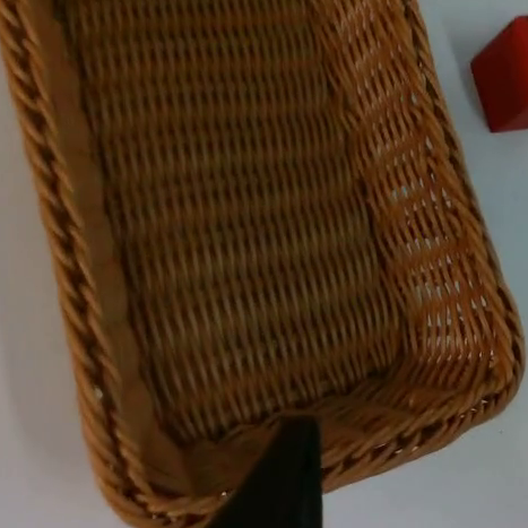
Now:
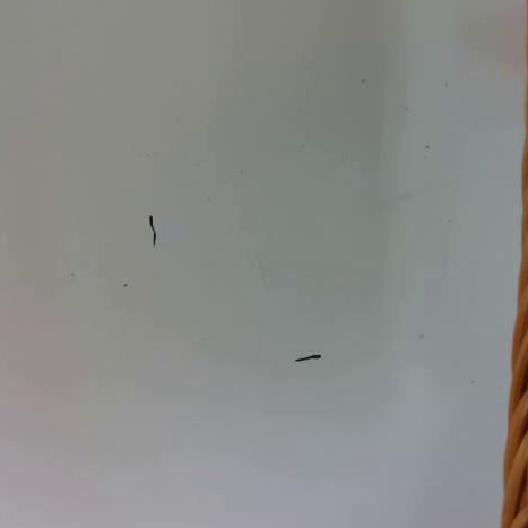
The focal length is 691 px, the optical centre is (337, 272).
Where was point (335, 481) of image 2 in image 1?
out of view
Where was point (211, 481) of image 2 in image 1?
out of view
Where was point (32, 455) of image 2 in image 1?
out of view
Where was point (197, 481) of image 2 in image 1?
out of view
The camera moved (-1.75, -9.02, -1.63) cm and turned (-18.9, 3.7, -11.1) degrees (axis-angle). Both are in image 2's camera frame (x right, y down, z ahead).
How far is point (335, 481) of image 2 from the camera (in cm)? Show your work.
In image 1: out of view, so can't triangulate
Depth: about 37.1 cm
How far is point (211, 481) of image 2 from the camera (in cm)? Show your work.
In image 1: out of view, so can't triangulate
Depth: about 34.1 cm
